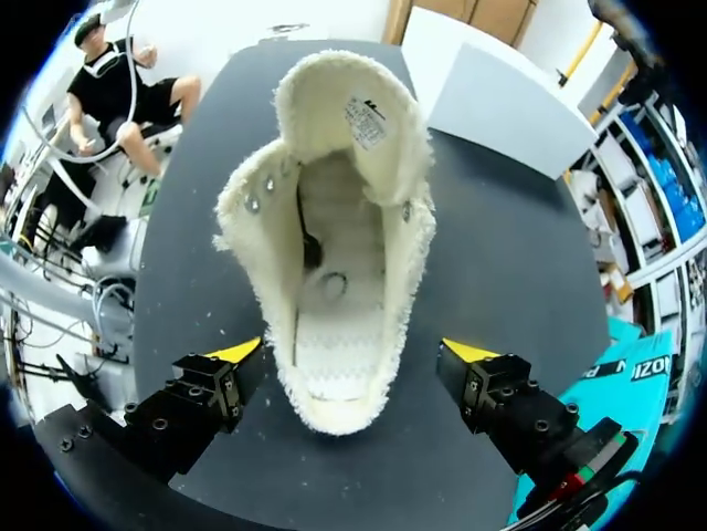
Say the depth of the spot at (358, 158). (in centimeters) 13.6 cm
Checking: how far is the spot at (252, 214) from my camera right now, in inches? 4.1 in
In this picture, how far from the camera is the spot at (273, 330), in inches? 4.5 in
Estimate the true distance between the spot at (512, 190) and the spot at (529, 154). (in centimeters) 10.4 cm
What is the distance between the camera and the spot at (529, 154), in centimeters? 27.0 cm
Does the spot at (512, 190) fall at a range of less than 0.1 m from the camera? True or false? false
